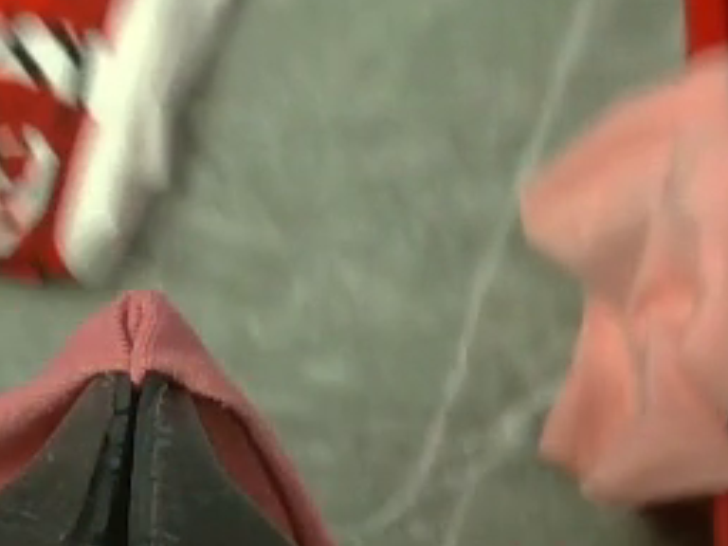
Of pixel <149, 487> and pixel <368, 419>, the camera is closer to pixel <149, 487>.
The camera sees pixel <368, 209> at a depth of 53 centimeters.
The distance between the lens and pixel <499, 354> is 49 centimeters.
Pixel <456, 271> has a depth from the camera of 51 centimeters.
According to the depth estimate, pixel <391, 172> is 54 centimeters from the camera.
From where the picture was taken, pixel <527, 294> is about 51 centimeters away.
